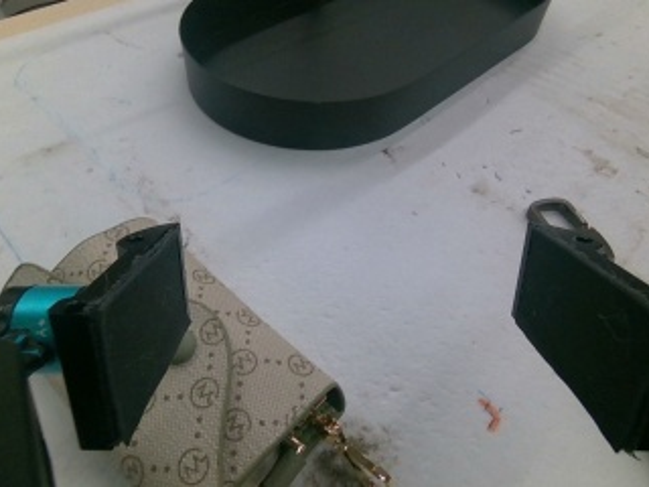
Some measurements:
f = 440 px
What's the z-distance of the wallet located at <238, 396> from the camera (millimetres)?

126 mm

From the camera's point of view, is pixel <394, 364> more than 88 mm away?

yes

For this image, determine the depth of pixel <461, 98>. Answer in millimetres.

273 mm

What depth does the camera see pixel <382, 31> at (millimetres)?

318 mm

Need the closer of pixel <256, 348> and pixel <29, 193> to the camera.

pixel <256, 348>

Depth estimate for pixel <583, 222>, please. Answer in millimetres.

209 mm

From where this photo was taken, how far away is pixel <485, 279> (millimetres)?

191 mm

